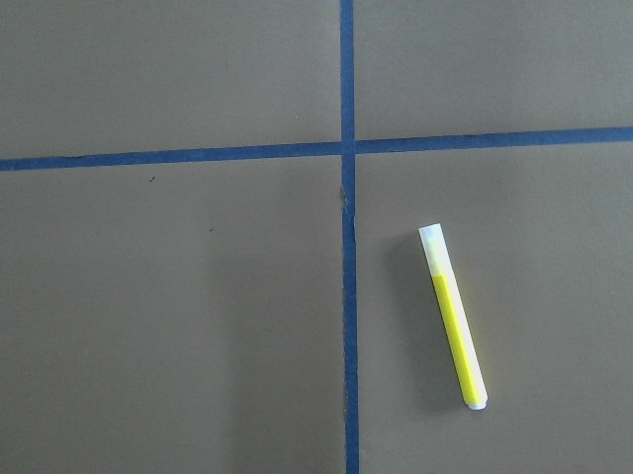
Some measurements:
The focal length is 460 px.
**Question:** Tell me how far into the scene the spot at pixel (x=151, y=304) sits, measured from the camera. Report lengths in metres. Just the number.
**Answer:** 0.368

**Question:** Give me the depth of the spot at pixel (x=375, y=411). Report lengths in metres. Just the number.
**Answer:** 0.339

**Question:** Distance from the spot at pixel (x=151, y=304) to the spot at pixel (x=335, y=367) in metres? Just the number.
**Answer:** 0.155

**Question:** What's the camera depth reading for the spot at pixel (x=560, y=447) in metres? Just the number.
**Answer:** 0.319

**Question:** camera to the spot at pixel (x=482, y=200) distance pls
Report lengths in metres. Just the number.
**Answer:** 0.330

**Question:** Range to the spot at pixel (x=236, y=435) in metres? Just the number.
**Answer:** 0.355

**Question:** How far back from the lens is the spot at pixel (x=335, y=367) in metres? Just the number.
**Answer:** 0.344

